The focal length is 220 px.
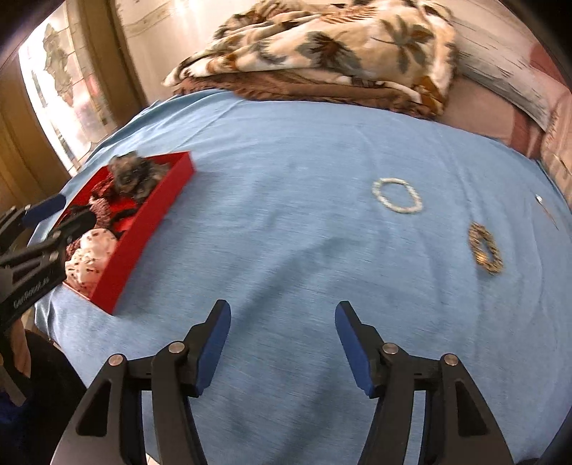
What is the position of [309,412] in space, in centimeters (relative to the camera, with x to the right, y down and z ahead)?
(1.8, 10.9, 11.6)

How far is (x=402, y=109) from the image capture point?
391 millimetres

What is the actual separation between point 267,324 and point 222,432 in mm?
92

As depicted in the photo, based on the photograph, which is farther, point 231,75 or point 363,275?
point 231,75

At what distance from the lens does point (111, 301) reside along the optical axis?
6.66 inches

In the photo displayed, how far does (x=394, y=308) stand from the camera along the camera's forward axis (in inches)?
6.03

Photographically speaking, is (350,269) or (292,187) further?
(292,187)

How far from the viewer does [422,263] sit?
0.567 feet

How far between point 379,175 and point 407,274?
144 mm

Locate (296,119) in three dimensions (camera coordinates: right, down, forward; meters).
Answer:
(0.028, -0.249, 0.374)

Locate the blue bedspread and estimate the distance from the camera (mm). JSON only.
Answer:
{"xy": [286, 200], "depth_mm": 237}

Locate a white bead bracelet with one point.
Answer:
(396, 195)

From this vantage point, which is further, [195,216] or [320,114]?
[320,114]

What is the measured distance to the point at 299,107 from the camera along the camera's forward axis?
417 mm

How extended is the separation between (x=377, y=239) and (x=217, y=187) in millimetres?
200

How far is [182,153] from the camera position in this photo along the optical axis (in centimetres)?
27.5

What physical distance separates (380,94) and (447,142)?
19.4 cm

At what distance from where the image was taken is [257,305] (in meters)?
0.167

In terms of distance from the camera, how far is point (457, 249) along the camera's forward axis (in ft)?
0.573
